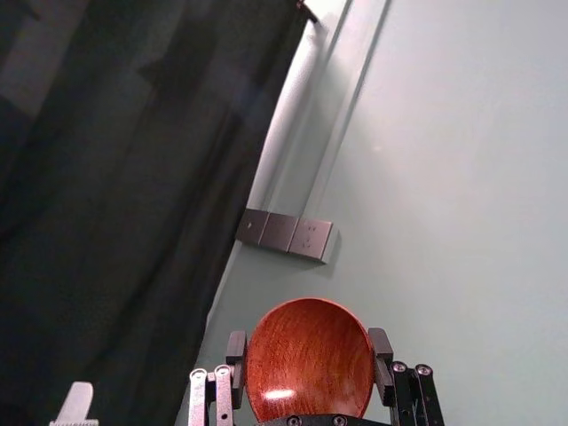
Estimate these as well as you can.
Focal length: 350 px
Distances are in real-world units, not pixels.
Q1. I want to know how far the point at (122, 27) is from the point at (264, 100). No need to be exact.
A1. Estimated: 40 cm.

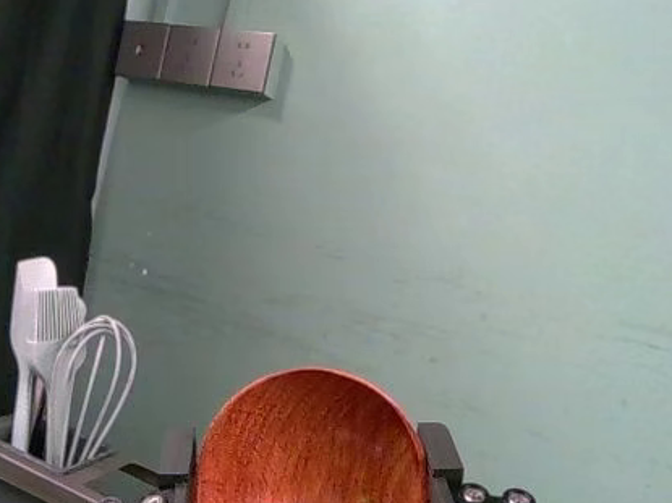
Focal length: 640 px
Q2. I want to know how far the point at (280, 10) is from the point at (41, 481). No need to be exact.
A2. Estimated: 75 cm.

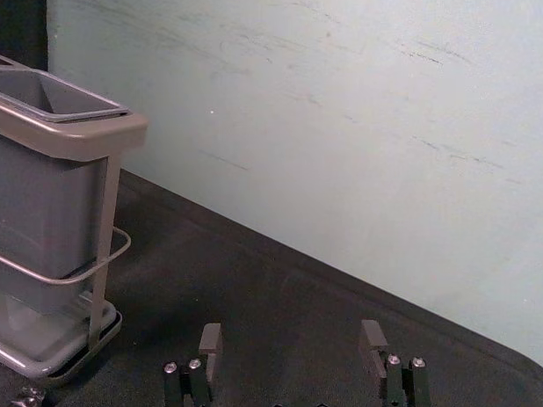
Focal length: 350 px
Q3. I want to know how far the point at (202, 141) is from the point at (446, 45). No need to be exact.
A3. Estimated: 49 cm.

